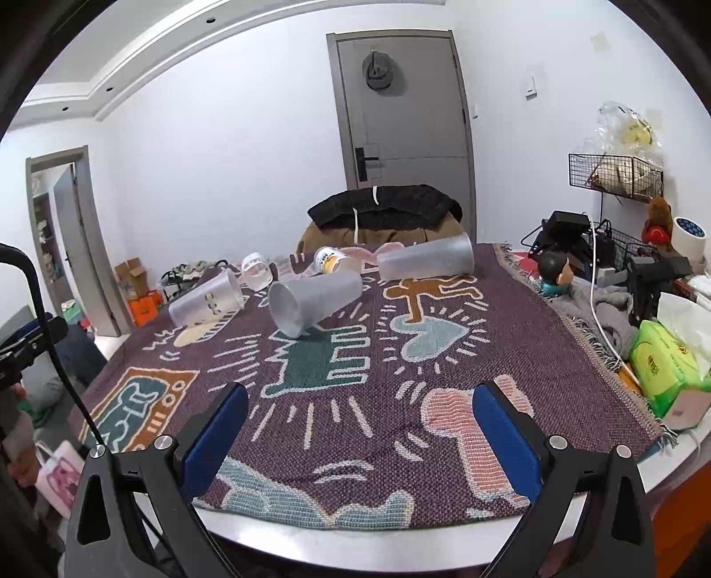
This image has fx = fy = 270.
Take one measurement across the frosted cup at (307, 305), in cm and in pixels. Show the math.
Actual size ≈ 15.2 cm
Endpoints: (270, 312), (358, 296)
Size in the image = sqrt((358 - 270)^2 + (312 - 296)^2) = 89 px
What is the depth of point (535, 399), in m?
0.228
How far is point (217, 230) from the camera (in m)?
1.885
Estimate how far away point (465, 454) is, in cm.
19.9
